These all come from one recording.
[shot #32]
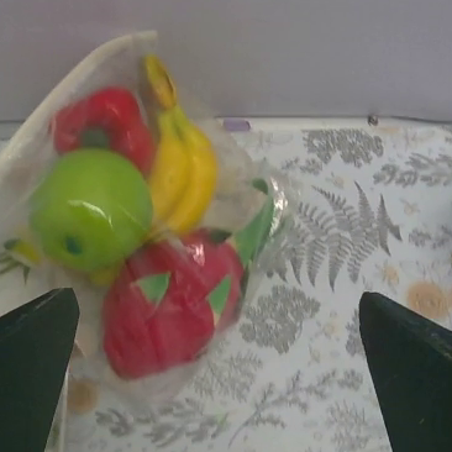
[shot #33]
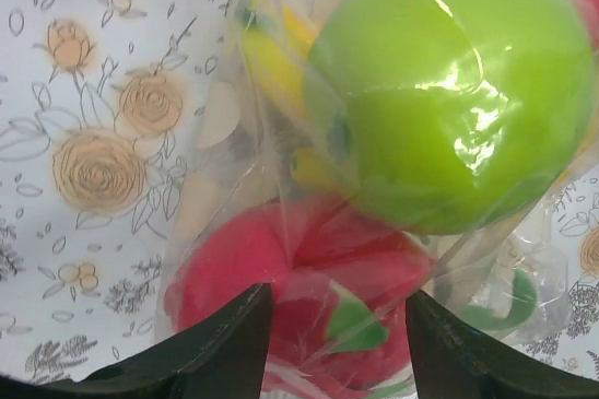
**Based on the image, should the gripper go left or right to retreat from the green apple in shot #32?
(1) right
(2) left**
(1) right

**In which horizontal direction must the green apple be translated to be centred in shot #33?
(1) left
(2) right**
(1) left

